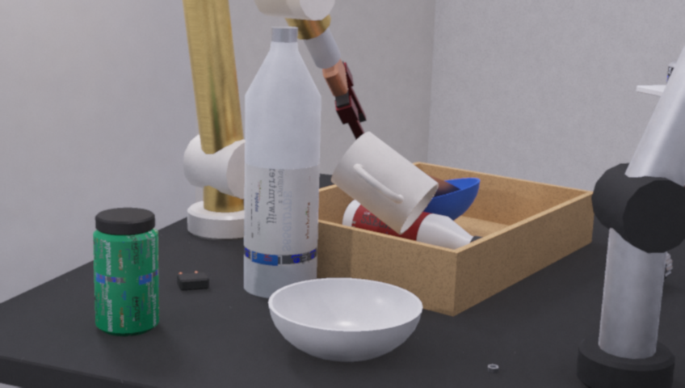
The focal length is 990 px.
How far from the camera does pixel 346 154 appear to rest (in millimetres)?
1240

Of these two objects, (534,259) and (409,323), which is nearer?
(409,323)

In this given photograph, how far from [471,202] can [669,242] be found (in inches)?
20.31

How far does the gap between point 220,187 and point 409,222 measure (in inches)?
10.79

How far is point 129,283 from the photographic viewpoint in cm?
101.2

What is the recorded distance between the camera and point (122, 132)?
1.678m

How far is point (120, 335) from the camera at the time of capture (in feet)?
3.371

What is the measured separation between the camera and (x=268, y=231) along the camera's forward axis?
1141mm

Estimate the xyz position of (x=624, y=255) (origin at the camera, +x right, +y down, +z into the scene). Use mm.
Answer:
(259, 57, 908)

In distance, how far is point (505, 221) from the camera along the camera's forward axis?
1.503 m

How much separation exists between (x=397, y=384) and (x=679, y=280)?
51.2 cm

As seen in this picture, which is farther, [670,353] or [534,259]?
[534,259]

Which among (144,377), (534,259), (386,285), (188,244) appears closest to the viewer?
(144,377)

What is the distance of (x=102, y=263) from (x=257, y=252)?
20.4 cm

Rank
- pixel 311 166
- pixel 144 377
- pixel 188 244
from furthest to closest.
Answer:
pixel 188 244 > pixel 311 166 > pixel 144 377

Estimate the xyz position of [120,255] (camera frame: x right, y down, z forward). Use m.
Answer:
(-0.225, 0.063, 1.004)

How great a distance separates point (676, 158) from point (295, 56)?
44.4 cm

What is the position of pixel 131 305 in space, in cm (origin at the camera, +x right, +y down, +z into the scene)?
(-21.8, 11.5, 101.8)

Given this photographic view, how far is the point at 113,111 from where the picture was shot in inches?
64.81

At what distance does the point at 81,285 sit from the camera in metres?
1.181

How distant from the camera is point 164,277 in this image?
4.002ft

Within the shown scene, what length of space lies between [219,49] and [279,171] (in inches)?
10.95
